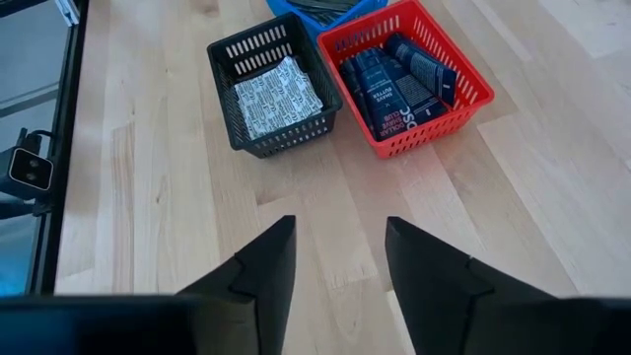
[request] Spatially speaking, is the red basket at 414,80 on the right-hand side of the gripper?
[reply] yes
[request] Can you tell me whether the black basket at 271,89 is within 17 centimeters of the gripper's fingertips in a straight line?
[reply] no
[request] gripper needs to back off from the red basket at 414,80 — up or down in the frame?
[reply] down
